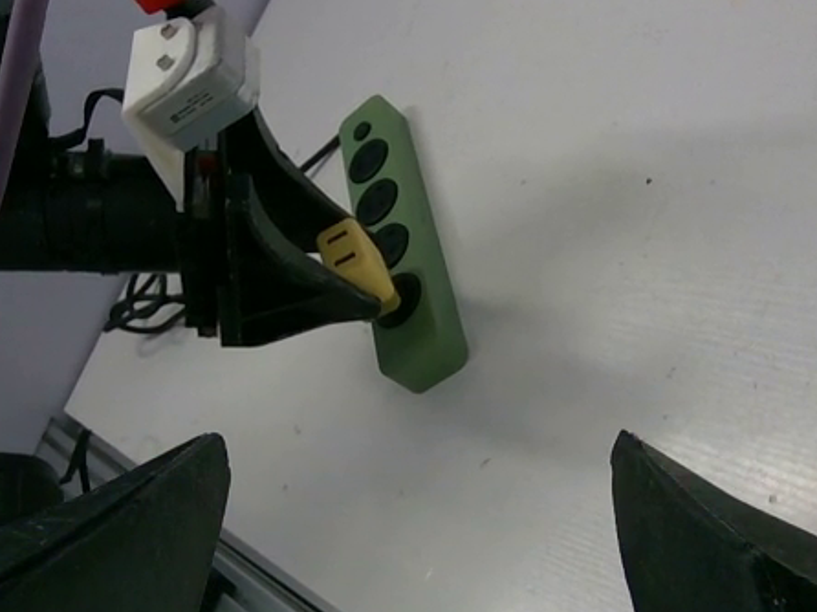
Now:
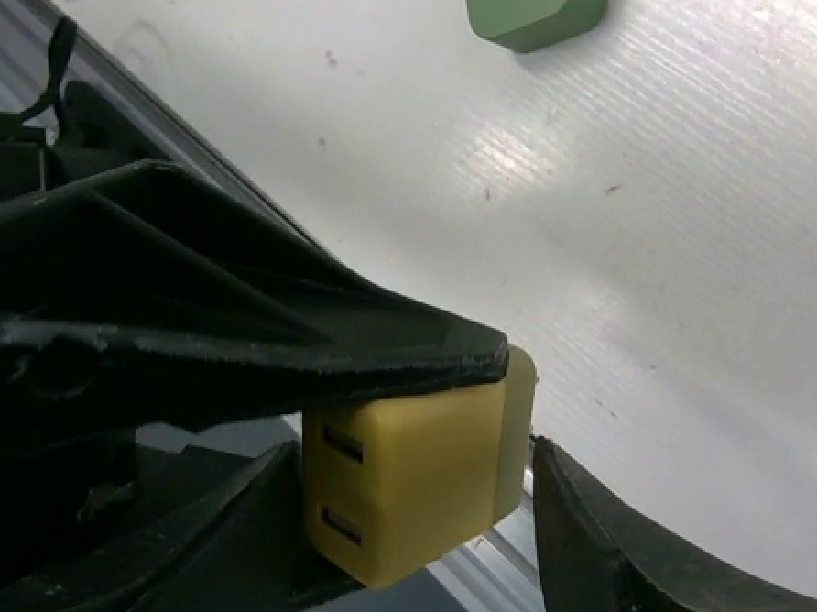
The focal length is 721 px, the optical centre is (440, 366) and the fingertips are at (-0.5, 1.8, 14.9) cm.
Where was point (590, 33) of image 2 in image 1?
[459, 371]
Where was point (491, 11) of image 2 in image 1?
[392, 361]
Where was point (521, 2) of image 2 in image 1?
[412, 353]
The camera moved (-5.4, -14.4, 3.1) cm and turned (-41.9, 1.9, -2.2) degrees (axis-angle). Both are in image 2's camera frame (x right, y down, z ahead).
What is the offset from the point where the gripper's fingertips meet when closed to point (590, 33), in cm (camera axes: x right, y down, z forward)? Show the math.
Same point in image 1: (459, 371)
Lens distortion: small
Corrected for the turn = (459, 371) rotated by (41.9, -1.9, 2.2) degrees = (449, -271)
Disparity in y = -271 − 33 = -304 px
Pixels from centre = -271 − 366 = -637 px
Depth = (focal length × move down − pixels from centre × move ahead) / disparity = (721 × (-14.4) − (-637) × 3.1) / (-304) = (-10382.4 − (-1974.7)) / (-304) = -8407.7 / (-304) = 27.7 cm
Right of the camera = (x − centre x) × depth / focal length = (590 − 440) × 27.7 / 721 = 5.8 cm
Down from the camera = (y − centre y) × depth / focal length = (33 − 366) × 27.7 / 721 = -12.8 cm
Offset = (right, down, depth) − fingertips = (5.8, -12.8, 27.7) − (-0.5, 1.8, 14.9) = (6.3, -14.6, 12.8) cm
If I closed now, would that point be between the fingertips? no
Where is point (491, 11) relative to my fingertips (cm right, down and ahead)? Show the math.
Same point in image 1: (392, 361)
Lens distortion: small
Corrected for the turn = (392, 361) rotated by (41.9, -1.9, 2.2) degrees = (359, -295)
Disparity in y = -295 − 11 = -306 px
Pixels from centre = -295 − 366 = -661 px
Depth = (focal length × move down − pixels from centre × move ahead) / disparity = (721 × (-14.4) − (-661) × 3.1) / (-306) = (-10382.4 − (-2049.1)) / (-306) = -8333.3 / (-306) = 27.2 cm
Right of the camera = (x − centre x) × depth / focal length = (491 − 440) × 27.2 / 721 = 1.9 cm
Down from the camera = (y − centre y) × depth / focal length = (11 − 366) × 27.2 / 721 = -13.4 cm
Offset = (right, down, depth) − fingertips = (1.9, -13.4, 27.2) − (-0.5, 1.8, 14.9) = (2.4, -15.2, 12.3) cm
If I closed now, would that point be between the fingertips? no
